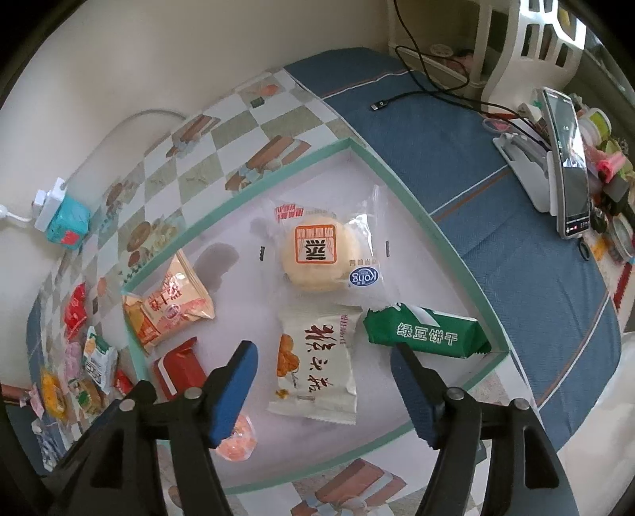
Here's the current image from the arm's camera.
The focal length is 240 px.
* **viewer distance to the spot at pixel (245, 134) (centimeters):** 26.7
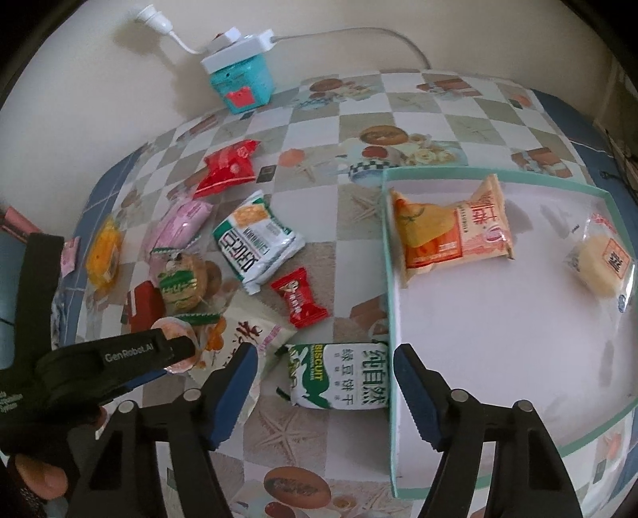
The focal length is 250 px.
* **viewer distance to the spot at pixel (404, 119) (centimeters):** 23.1
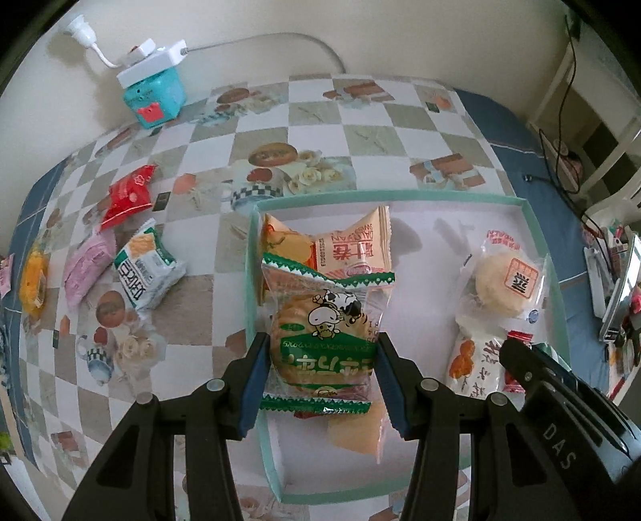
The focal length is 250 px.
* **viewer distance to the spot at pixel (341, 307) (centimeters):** 10.6
